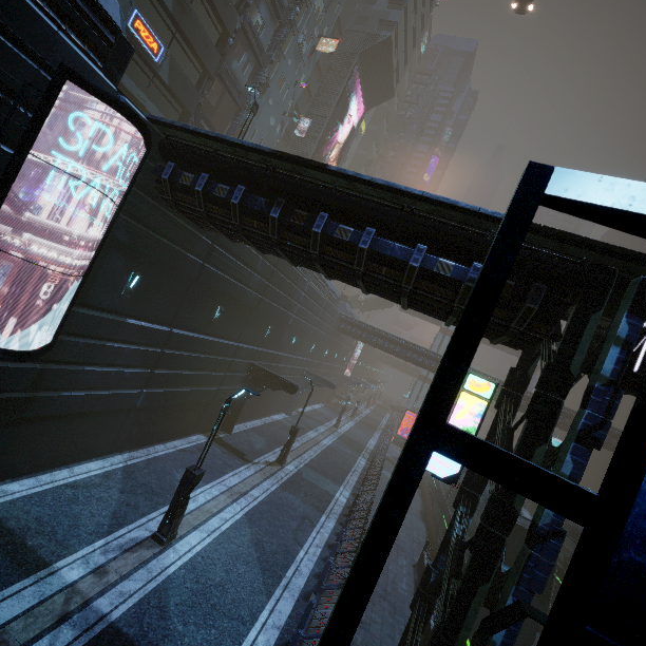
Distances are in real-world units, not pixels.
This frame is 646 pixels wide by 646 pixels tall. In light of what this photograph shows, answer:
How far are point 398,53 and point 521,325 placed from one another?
52193 mm

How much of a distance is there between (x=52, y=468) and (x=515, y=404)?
15.5 m

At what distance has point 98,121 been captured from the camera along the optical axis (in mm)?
8773

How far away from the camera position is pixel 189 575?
33.4 ft

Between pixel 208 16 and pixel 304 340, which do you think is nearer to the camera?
pixel 208 16

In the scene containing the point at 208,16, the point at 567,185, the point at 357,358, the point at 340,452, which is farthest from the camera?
the point at 357,358

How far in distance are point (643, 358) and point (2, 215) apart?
48.4ft

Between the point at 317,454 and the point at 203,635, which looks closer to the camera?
the point at 203,635

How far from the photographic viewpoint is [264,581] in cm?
1130

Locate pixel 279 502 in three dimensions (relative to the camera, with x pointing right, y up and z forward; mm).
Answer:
(-2179, -8895, 16642)

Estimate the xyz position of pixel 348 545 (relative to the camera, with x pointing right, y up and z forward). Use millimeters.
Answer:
(1114, -9691, 14702)

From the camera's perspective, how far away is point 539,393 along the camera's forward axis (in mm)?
7118

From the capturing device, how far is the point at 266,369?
22182 mm

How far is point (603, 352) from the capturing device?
7.14 m

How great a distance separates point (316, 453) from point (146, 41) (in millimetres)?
28038

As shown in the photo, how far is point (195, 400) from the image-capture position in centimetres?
1826

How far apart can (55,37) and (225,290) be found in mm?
10517

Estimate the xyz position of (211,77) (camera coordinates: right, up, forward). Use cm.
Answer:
(-779, 1711, 2357)

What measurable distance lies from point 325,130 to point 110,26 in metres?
73.5

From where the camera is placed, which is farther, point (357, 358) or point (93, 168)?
point (357, 358)

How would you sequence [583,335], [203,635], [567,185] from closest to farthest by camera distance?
1. [567,185]
2. [583,335]
3. [203,635]

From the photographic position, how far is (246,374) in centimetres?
2242

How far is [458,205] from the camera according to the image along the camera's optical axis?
7397 mm
